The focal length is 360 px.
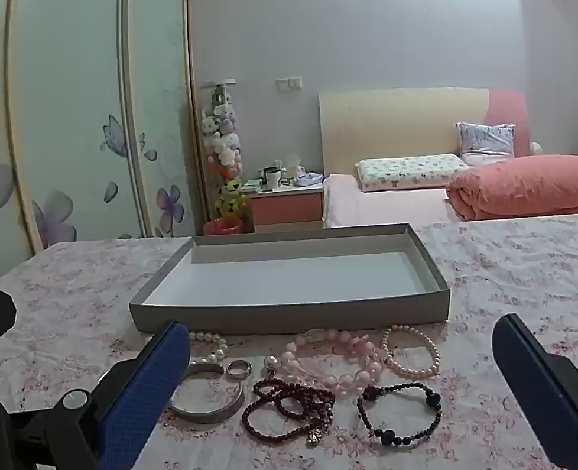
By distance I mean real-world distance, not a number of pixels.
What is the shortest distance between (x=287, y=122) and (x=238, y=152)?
389mm

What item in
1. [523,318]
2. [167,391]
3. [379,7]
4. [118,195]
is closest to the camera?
[167,391]

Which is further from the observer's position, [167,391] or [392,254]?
[392,254]

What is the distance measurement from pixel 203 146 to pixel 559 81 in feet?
8.873

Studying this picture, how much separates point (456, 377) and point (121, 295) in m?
0.414

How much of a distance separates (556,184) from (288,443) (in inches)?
54.56

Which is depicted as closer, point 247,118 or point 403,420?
point 403,420

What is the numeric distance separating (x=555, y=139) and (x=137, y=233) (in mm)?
2890

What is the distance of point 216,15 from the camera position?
2.195 metres

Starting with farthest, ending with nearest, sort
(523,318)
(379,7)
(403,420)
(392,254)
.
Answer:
1. (379,7)
2. (392,254)
3. (523,318)
4. (403,420)

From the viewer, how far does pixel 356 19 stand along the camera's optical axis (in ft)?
6.910

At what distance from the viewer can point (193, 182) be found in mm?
2451

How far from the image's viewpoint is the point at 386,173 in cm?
199.6

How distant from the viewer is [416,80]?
2188 millimetres

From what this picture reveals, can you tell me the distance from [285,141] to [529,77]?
6.118 ft

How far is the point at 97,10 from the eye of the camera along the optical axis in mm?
1254

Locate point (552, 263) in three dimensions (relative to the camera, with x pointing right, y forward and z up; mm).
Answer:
(338, 383, -42)

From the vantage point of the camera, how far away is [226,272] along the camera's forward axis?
0.495 metres

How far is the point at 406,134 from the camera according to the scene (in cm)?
224.8

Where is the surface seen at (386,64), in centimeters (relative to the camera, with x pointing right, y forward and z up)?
(62.7, 218.2, 114.1)

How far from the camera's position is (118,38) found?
57.87 inches

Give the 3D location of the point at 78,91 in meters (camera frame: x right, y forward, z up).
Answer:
(-0.889, 1.235, 0.561)
